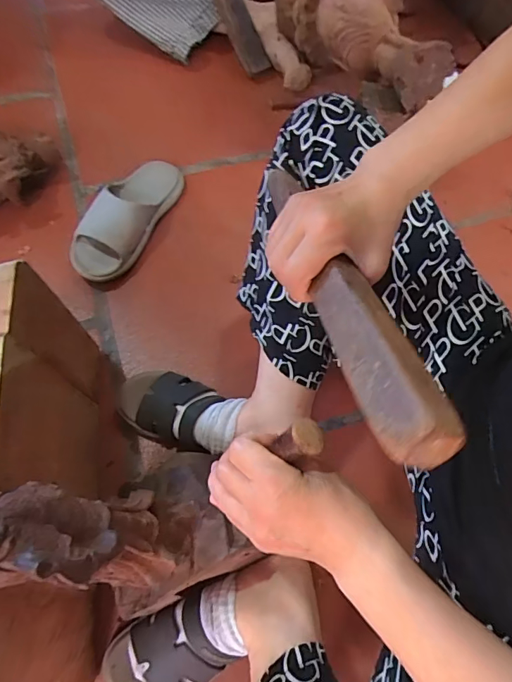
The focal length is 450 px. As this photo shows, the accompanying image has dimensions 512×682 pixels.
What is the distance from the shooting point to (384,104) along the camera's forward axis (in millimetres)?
717

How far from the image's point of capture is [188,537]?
0.42 metres

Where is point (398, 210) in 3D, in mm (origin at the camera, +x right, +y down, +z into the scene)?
(106, -96, 340)

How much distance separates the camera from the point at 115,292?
704 millimetres

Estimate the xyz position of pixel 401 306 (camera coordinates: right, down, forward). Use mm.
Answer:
(141, -33, 440)

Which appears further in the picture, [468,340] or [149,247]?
[149,247]

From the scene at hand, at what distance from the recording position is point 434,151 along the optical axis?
33.7 cm

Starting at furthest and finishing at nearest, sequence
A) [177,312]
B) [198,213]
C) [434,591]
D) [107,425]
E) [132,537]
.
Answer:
[198,213] > [177,312] > [107,425] > [132,537] > [434,591]

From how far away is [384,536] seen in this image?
11.82 inches

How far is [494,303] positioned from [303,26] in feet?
2.13

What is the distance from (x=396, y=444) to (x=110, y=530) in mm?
227

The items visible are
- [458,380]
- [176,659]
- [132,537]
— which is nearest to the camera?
[132,537]

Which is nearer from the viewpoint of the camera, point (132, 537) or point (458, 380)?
point (132, 537)

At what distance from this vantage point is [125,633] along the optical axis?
0.48m

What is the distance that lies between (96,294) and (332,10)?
591 mm

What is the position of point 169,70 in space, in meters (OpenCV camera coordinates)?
(-0.169, -0.526, 0.915)

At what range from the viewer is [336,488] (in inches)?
12.42

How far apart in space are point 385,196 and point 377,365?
0.486ft

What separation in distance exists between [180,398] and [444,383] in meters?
0.31

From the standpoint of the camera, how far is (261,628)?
0.41 metres

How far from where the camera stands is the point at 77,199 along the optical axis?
2.572 ft

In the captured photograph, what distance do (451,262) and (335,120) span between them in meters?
0.18

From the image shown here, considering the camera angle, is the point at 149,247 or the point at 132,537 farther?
the point at 149,247
